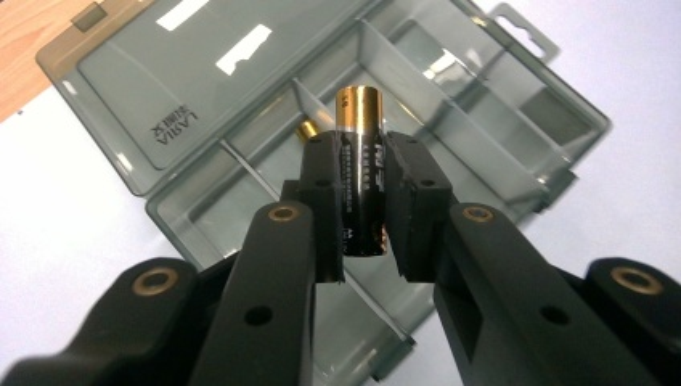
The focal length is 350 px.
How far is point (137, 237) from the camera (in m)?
0.20
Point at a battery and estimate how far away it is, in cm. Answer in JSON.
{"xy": [358, 98], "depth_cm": 11.1}
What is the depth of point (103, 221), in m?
0.20
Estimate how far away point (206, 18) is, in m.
0.23
